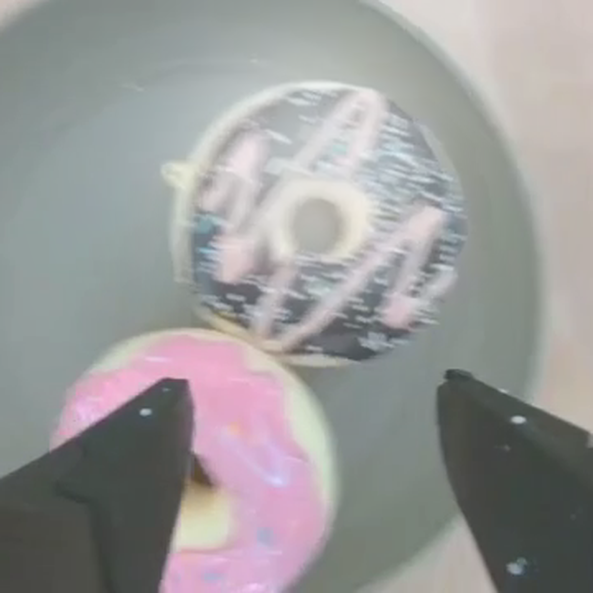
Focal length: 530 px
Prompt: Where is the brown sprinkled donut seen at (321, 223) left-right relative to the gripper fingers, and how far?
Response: right by 0.7 centimetres

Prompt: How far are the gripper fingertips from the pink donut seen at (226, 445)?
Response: ~4.6 centimetres

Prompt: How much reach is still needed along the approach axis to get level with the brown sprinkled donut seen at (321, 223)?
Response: ~6.1 centimetres

